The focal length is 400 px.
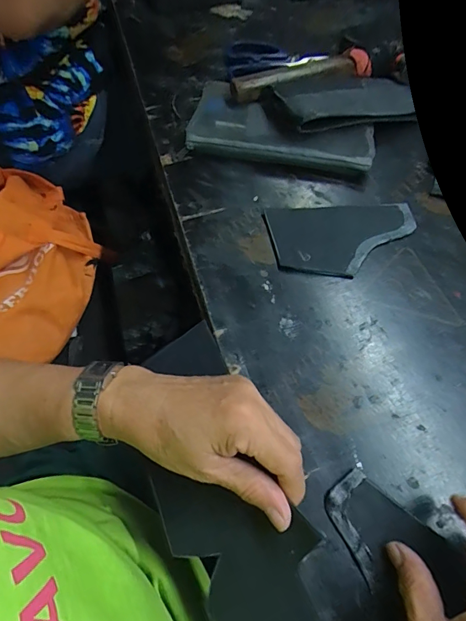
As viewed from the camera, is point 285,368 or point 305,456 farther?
point 285,368

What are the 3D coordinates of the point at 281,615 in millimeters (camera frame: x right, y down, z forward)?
(29, 180, 235)

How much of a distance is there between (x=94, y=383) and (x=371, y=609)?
9.33 inches

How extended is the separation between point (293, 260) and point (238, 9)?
41.5 centimetres

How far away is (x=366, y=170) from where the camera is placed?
41.7 centimetres

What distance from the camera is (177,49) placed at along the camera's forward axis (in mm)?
526

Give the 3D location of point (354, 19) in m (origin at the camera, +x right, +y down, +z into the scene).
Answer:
(0.167, -0.400, 0.547)

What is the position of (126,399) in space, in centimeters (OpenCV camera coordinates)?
(-7.1, 5.9, 26.4)

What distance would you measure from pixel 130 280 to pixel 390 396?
1.01m

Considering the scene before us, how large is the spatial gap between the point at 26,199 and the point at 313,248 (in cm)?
46.6

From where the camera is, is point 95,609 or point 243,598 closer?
point 95,609

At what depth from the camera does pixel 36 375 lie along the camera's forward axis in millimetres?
289

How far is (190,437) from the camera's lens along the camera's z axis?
0.784ft

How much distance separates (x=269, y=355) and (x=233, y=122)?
276mm

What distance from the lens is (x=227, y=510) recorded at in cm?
26.1

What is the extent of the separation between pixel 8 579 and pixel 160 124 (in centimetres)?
45.2

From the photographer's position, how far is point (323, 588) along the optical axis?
0.882 ft

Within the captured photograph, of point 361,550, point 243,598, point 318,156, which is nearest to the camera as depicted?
point 243,598

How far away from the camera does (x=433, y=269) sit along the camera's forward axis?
381mm

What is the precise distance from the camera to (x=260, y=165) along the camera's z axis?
42.8cm

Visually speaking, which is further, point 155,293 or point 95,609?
point 155,293

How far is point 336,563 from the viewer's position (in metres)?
0.28

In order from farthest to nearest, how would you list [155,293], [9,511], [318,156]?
1. [155,293]
2. [318,156]
3. [9,511]
